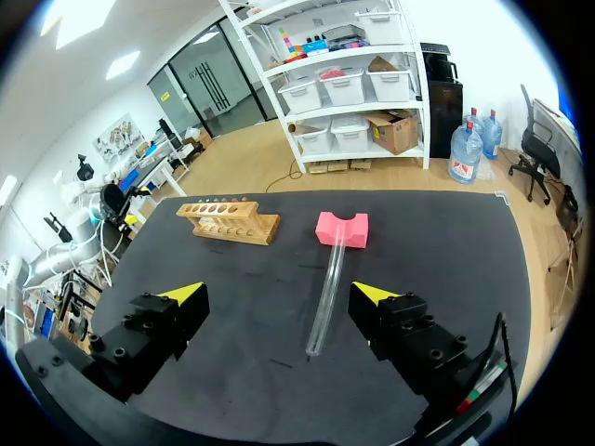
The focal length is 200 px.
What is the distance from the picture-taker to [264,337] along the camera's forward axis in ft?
0.842

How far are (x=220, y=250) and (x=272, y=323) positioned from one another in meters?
0.213

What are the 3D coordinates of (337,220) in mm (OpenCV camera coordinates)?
(89, 7, 322)

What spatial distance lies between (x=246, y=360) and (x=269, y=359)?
0.038 m

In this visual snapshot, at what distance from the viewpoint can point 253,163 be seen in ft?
7.874

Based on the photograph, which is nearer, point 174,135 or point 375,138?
point 375,138

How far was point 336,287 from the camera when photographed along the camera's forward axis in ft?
0.869

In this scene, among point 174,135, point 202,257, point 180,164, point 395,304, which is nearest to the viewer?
point 395,304

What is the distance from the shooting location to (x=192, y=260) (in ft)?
1.406

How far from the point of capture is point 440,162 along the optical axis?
126.7cm

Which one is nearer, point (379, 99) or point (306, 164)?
point (379, 99)

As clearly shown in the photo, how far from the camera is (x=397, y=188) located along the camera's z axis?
130.1 centimetres

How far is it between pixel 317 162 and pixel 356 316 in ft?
5.951

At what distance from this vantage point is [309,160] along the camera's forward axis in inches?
67.49

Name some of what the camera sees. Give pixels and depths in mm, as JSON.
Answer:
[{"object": "tube", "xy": [327, 297], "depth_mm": 258}]

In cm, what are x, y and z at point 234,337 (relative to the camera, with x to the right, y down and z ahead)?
(-8.2, 19.8, 27.0)

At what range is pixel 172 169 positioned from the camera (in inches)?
143.77

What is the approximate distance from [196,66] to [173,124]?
79.22 inches
